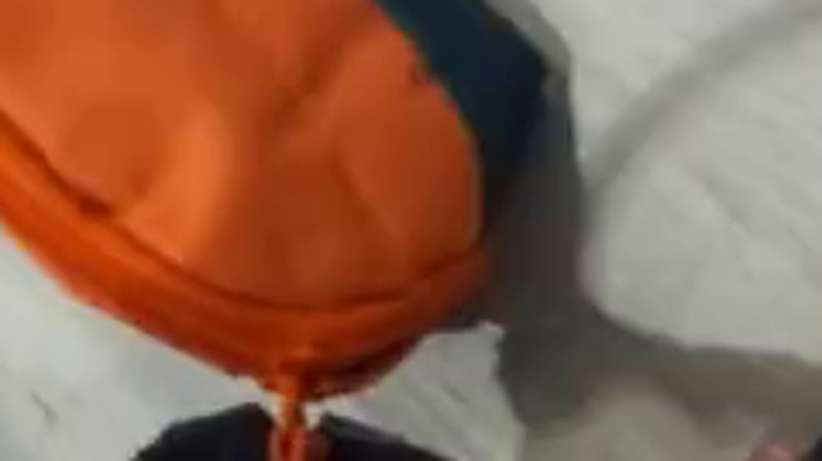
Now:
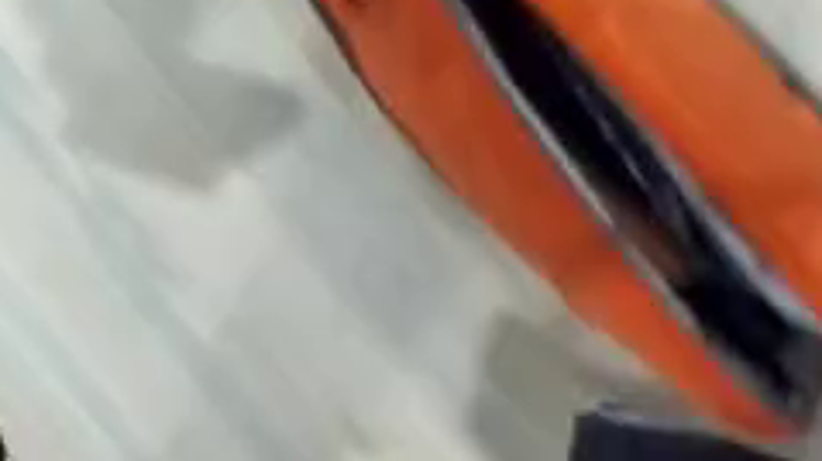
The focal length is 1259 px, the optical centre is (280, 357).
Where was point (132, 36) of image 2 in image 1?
out of view
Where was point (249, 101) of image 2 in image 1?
out of view
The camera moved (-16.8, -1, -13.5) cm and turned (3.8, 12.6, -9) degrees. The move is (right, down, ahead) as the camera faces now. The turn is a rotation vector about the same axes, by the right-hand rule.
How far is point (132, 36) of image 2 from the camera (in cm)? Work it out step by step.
In image 1: out of view, so can't triangulate
Depth by eye ≈ 47.0 cm
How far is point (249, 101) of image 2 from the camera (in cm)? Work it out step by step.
In image 1: out of view, so can't triangulate
Depth by eye ≈ 45.4 cm
